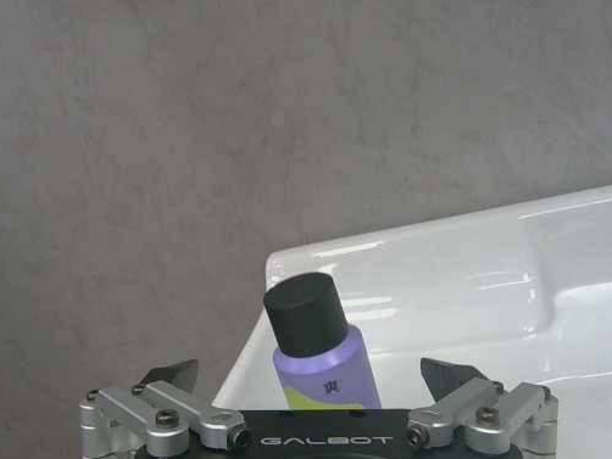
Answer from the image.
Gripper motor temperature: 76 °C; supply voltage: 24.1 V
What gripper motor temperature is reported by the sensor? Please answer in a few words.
76 °C
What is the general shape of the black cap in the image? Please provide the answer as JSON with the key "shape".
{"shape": "cylindrical"}
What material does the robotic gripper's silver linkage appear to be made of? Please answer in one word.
Metal
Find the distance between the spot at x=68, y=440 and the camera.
about 22.2 in
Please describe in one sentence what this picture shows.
The picture shows a purple bottle with a black cap in a glossy white container on a grey surface, viewed from above a robotic gripper labelled GALBOT.
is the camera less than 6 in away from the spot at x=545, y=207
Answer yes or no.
no
